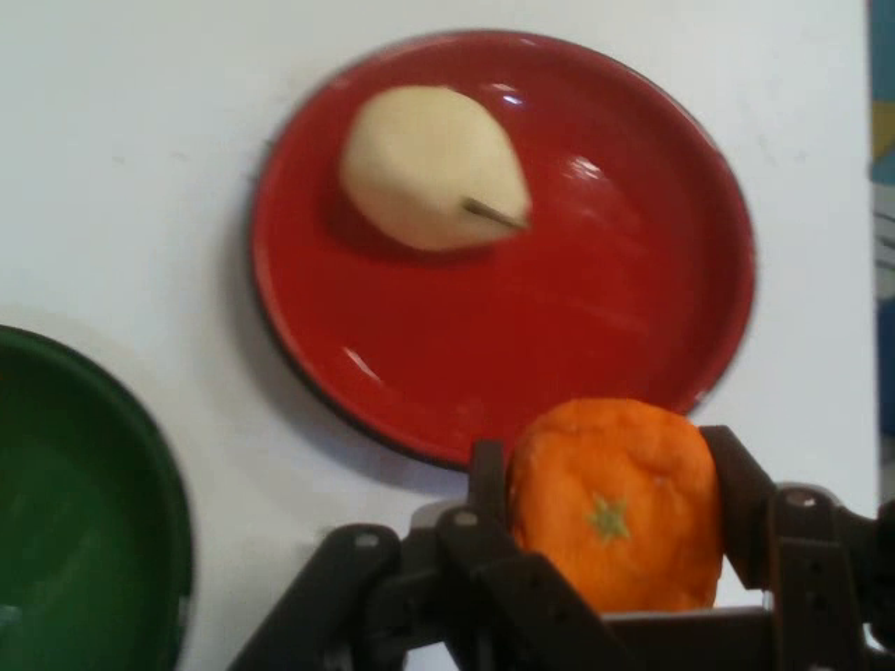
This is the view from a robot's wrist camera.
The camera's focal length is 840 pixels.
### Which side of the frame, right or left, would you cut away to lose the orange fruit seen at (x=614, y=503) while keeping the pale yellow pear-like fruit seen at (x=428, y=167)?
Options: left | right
right

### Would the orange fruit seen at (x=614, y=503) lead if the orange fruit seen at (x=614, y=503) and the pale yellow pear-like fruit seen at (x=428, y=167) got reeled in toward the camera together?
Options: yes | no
yes

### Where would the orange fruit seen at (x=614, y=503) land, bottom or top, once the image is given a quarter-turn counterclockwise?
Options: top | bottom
top

